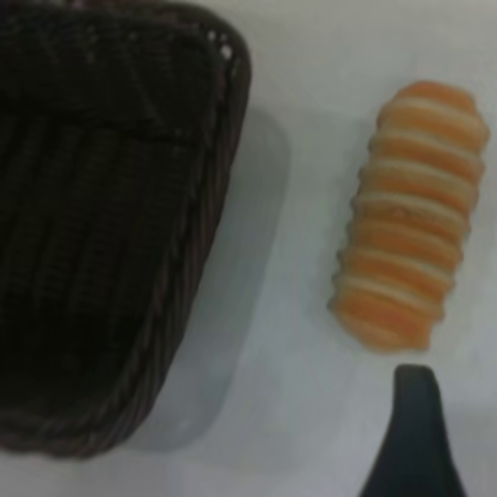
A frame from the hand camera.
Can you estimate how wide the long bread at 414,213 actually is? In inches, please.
2.4 in
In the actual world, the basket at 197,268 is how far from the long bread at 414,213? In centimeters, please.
11.3 cm
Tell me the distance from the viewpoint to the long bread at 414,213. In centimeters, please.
31.6 cm
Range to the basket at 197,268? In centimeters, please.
26.9 cm
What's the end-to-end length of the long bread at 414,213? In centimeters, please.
15.0 cm
